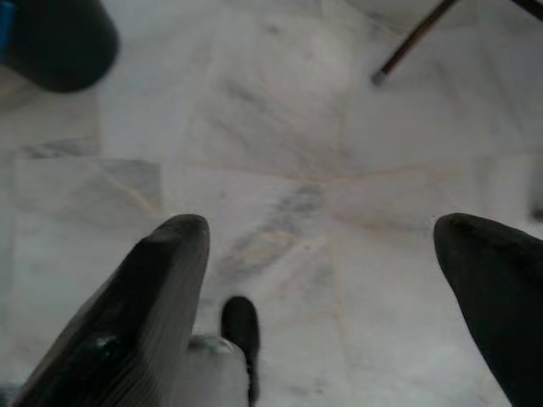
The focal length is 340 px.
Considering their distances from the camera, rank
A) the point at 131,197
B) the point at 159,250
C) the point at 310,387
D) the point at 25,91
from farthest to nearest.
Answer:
1. the point at 25,91
2. the point at 131,197
3. the point at 310,387
4. the point at 159,250

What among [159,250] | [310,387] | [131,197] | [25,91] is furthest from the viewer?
[25,91]

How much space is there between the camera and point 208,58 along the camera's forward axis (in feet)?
2.676

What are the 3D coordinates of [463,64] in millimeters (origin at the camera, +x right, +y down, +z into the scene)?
(486, -331, 839)

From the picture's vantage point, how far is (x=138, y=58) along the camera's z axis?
83.5 cm

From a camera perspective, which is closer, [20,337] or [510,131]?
[20,337]

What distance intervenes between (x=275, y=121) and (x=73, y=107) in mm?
492

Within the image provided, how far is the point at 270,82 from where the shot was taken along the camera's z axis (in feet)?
2.596

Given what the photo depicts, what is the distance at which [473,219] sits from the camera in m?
0.086

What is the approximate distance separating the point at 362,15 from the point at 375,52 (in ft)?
0.326

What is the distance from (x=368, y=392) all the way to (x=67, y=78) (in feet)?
3.001

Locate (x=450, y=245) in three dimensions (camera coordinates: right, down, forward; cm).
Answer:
(4.9, 1.2, 9.1)

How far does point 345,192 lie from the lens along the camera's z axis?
715mm

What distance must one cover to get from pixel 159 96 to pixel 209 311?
498mm

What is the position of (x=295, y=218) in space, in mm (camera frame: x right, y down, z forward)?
(60, 40, 703)

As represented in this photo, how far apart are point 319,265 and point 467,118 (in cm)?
51.6

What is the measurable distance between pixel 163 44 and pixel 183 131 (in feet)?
0.790

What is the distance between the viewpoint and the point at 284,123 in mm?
759

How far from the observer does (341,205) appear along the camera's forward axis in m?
0.708

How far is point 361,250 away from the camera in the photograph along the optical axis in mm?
687

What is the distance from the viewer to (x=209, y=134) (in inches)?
29.89

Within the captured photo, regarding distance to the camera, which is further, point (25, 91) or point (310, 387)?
point (25, 91)

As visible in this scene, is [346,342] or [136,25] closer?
[346,342]
